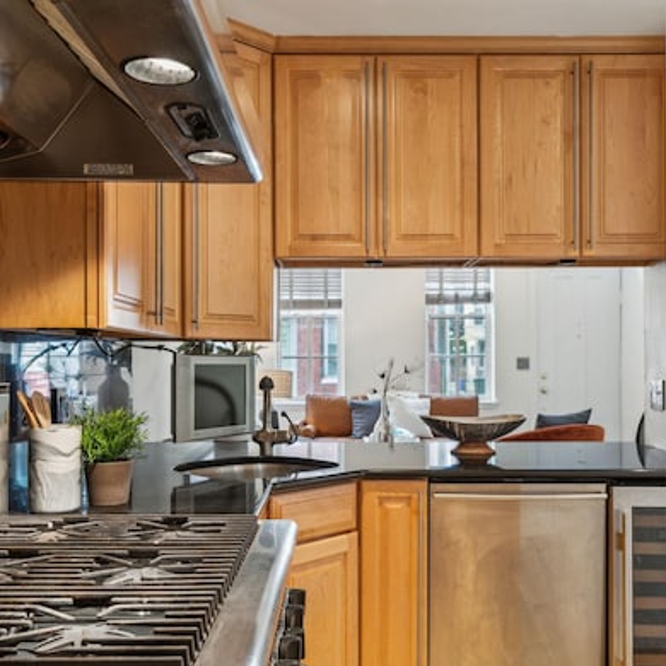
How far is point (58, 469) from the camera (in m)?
1.734
